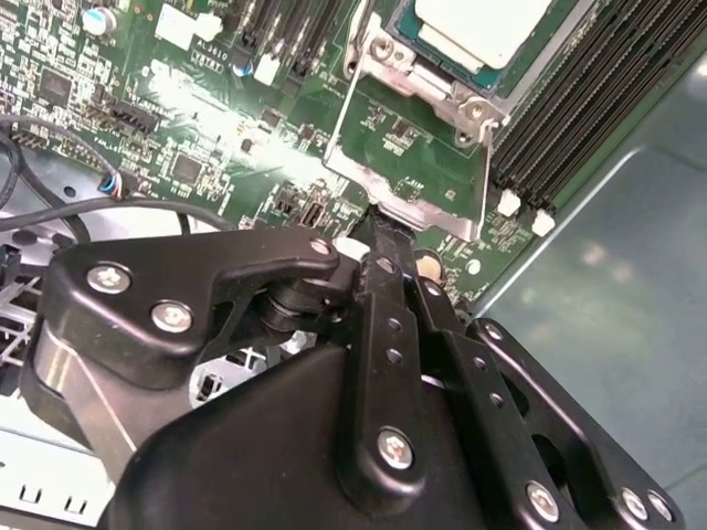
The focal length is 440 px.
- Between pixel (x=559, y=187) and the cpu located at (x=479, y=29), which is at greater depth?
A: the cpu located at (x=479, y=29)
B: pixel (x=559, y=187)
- B: pixel (x=559, y=187)
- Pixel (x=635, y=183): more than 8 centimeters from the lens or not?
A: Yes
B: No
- A: Yes
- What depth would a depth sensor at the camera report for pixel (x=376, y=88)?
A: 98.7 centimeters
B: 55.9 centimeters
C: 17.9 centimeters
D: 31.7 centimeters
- C: 17.9 centimeters
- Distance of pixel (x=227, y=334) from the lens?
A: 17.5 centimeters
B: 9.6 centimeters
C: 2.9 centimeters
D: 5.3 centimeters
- B: 9.6 centimeters
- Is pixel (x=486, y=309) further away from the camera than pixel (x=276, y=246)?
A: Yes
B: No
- A: Yes
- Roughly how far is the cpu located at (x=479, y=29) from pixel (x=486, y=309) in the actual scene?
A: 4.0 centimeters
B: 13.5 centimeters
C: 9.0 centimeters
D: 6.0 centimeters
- B: 13.5 centimeters
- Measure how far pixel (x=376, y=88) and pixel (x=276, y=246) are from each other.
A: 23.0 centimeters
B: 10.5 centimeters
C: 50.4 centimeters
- B: 10.5 centimeters
